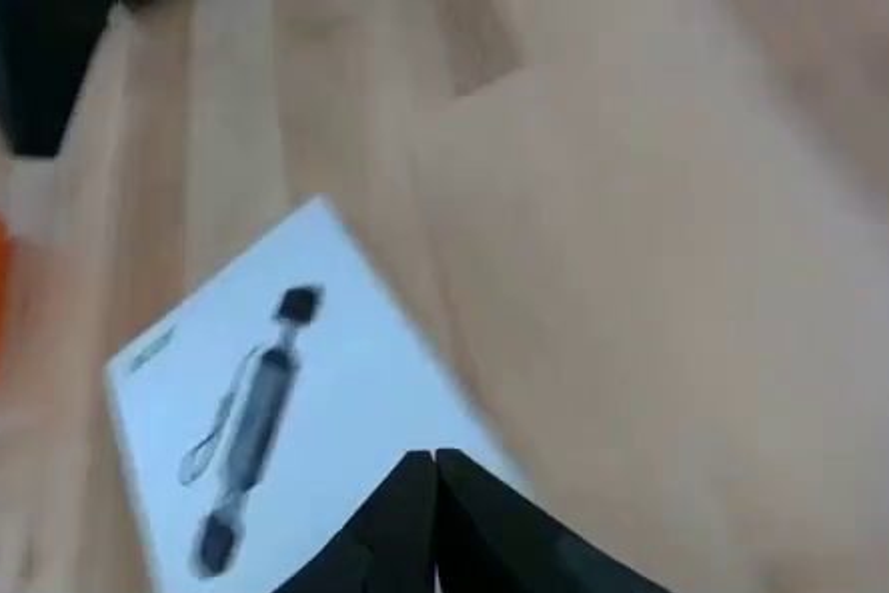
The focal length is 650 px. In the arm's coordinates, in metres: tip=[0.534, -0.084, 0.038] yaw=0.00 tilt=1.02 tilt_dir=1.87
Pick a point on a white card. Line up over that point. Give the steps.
White card: pixel (275, 433)
Going straight down, the gripper lands at: (497, 541)
Offset right in the picture ≈ -0.046 m
Offset up in the picture ≈ 0.028 m
Picture right, in the arm's axes = (cos(yaw), sin(yaw)) = (cos(0.00), sin(0.00)) = (1.000, 0.000)
Picture up, in the arm's axes = (-sin(yaw), cos(yaw)) = (0.000, 1.000)
Move = offset right × picture right + offset up × picture up = -0.046 × (1.000, 0.000) + 0.028 × (0.000, 1.000) = (-0.046, 0.028) m
Target = tip + move = (0.534, -0.084) + (-0.046, 0.028) = (0.488, -0.056) m
Distance to move = √((-0.046)² + 0.028²) = 0.054 m
Already lined up (within 0.02 m)? 0.054 ≥ 0.02, so no
